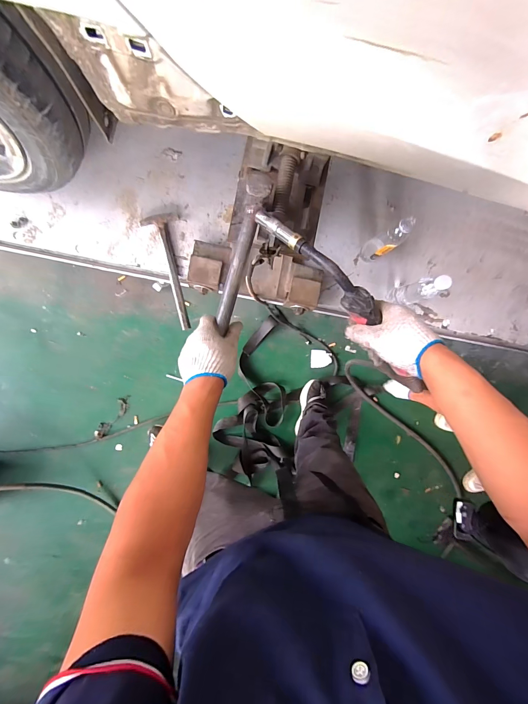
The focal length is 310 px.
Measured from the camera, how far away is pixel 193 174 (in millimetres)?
828

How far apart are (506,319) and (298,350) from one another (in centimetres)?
73.6

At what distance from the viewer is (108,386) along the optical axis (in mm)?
1288

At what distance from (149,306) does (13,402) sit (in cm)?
65.9

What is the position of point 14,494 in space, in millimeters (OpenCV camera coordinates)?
(-926, 528, 1143)

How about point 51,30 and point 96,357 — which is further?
point 96,357

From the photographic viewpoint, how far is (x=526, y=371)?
1.49 meters

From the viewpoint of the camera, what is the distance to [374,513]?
0.64 meters

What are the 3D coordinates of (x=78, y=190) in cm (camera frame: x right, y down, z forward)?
(-46.3, -40.3, 77.1)

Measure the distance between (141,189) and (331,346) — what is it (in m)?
0.94

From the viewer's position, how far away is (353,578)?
0.857 ft

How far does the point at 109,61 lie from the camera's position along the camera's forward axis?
339mm

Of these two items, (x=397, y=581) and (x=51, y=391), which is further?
(x=51, y=391)

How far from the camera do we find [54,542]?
1.22 meters

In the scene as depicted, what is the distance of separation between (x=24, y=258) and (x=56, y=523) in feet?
3.42

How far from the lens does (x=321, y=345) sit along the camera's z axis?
54.34 inches

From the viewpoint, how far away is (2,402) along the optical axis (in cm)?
123.9

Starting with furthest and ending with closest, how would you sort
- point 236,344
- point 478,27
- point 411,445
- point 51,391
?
point 411,445
point 51,391
point 236,344
point 478,27

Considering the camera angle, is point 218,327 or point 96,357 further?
point 96,357

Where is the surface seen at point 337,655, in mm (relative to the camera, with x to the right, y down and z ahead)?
(49, 202, 205)

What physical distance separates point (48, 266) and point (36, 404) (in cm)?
55.8

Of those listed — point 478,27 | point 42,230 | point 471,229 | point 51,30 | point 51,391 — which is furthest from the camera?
point 51,391

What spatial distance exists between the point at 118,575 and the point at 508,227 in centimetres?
121.8
